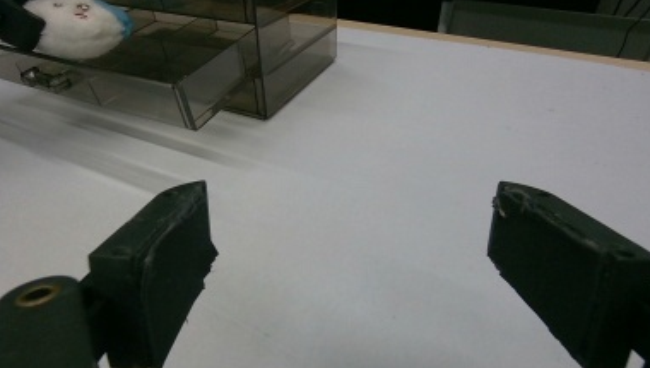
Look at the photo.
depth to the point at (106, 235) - 7.5 inches.
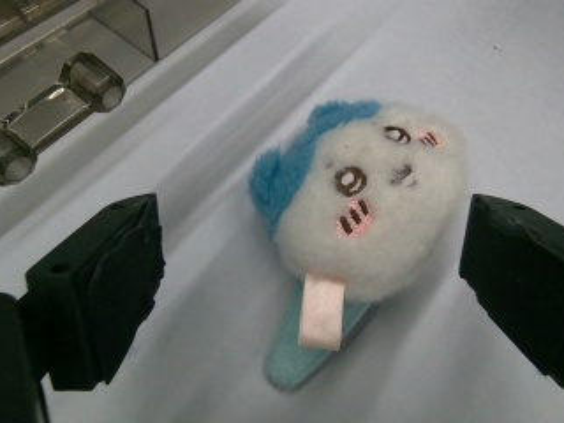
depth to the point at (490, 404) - 4.3 inches.
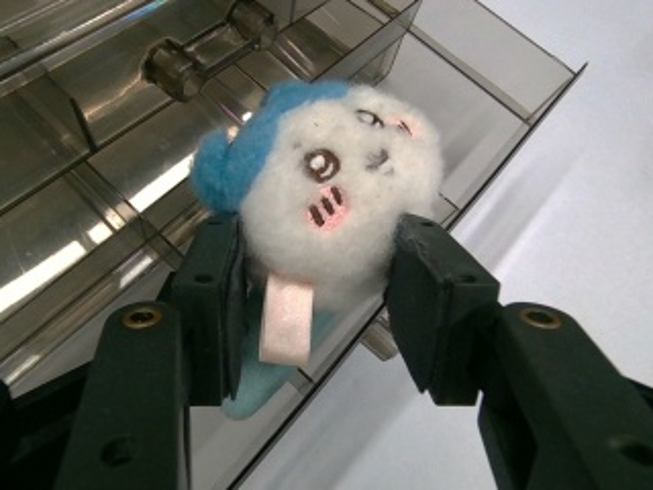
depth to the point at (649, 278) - 8.1 inches.
